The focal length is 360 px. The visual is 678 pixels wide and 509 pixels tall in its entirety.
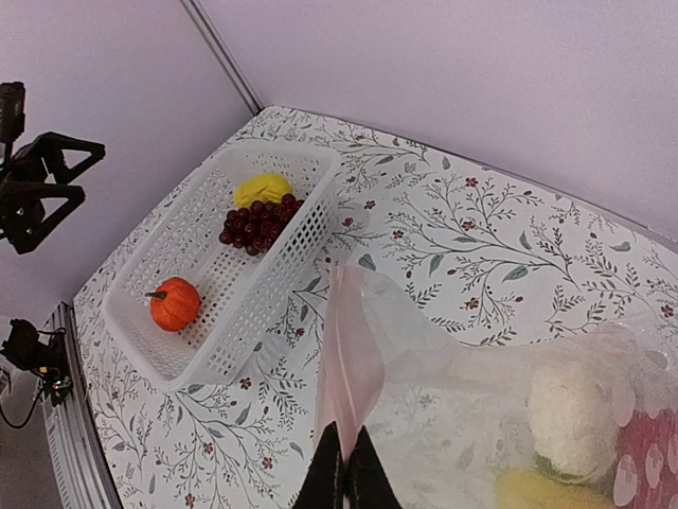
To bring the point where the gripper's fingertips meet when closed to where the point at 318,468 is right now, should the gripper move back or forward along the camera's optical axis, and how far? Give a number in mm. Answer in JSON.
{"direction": "back", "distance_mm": 24}

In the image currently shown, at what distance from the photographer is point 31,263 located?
650 millimetres

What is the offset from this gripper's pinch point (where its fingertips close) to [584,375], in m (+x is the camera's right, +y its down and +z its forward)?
(0.195, 0.047, 0.140)

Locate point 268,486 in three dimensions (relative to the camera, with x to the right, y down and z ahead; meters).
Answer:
(-0.076, 0.247, 0.323)

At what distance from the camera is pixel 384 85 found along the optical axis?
0.522 m

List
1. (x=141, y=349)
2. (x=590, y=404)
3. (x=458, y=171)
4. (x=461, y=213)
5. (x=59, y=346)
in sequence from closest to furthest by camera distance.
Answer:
(x=590, y=404) < (x=141, y=349) < (x=461, y=213) < (x=458, y=171) < (x=59, y=346)

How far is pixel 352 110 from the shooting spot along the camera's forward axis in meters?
0.639

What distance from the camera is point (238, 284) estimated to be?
509mm

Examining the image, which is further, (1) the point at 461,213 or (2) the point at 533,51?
(1) the point at 461,213

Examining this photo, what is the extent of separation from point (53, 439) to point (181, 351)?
0.393 metres

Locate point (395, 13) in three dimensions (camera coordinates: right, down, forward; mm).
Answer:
(71, -305, 389)

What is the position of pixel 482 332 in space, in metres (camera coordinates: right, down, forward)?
(0.144, 0.081, 0.342)

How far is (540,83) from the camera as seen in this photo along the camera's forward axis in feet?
1.066

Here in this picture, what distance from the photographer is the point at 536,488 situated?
0.210 m

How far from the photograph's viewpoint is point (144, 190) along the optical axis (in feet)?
2.624

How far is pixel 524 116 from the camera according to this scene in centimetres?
37.8

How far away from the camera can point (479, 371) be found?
0.318m

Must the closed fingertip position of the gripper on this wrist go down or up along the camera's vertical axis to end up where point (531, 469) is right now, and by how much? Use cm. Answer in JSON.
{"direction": "down", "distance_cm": 12.1}

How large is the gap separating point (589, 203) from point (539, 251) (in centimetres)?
12.1

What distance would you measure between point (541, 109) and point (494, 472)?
14.95 inches

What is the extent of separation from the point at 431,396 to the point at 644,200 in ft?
1.093

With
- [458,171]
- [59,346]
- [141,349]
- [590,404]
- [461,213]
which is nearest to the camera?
[590,404]

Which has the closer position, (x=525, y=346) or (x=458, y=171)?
(x=525, y=346)

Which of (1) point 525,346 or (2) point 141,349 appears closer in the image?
(1) point 525,346

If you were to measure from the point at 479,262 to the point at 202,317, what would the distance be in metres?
0.385

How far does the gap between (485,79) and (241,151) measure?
1.247 feet

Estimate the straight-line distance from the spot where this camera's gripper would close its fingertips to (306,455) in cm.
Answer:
28.7
